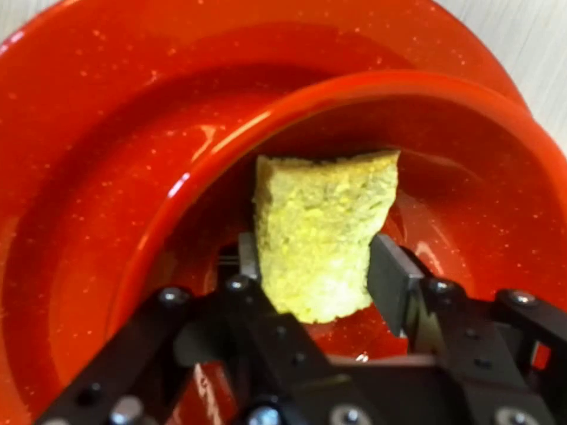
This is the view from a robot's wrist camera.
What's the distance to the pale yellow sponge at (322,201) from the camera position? 6.0 in
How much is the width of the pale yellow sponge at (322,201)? 1.7 in
